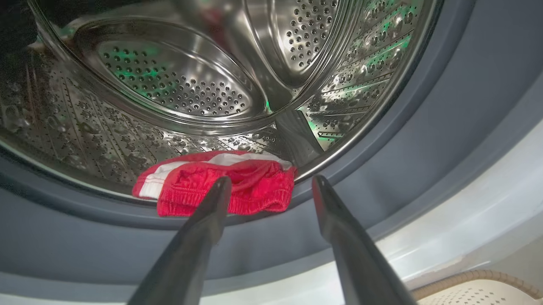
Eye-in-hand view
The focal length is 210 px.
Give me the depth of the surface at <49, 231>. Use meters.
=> The surface at <49, 231> is at a depth of 0.146m.
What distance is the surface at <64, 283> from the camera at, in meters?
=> The depth of the surface at <64, 283> is 0.129m.
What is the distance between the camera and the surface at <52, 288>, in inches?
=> The surface at <52, 288> is at a depth of 4.9in.
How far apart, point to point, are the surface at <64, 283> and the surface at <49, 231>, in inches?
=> Straight-line distance, the surface at <64, 283> to the surface at <49, 231>: 1.7in.
